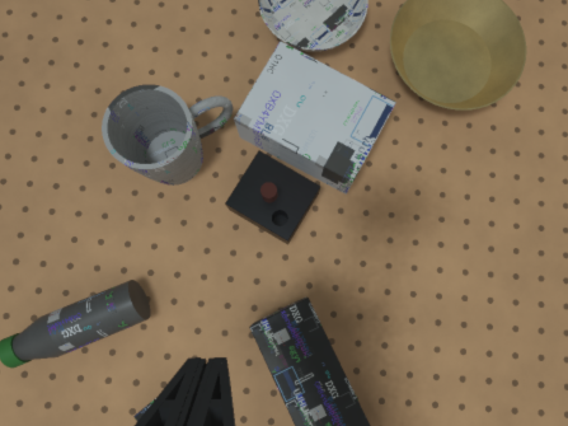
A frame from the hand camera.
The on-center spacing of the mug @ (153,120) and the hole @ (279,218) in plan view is 5.5 inches.
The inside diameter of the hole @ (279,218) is 0.7 inches.
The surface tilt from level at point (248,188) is 0 deg.
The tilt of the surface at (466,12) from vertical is 37 deg.
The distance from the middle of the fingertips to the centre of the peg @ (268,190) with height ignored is 5.0 inches.
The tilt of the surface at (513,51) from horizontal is 54 deg.
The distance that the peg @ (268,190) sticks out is 0.7 inches.
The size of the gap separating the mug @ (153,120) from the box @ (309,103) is 0.3 inches.
